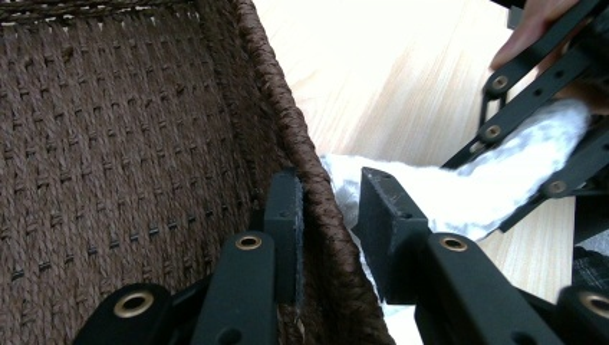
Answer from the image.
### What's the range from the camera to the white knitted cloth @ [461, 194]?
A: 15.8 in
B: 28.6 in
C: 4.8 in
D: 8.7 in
C

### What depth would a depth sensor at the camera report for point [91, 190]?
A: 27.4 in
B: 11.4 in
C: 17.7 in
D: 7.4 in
D

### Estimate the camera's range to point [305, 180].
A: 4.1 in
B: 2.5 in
A

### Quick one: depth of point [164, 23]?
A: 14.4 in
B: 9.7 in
B

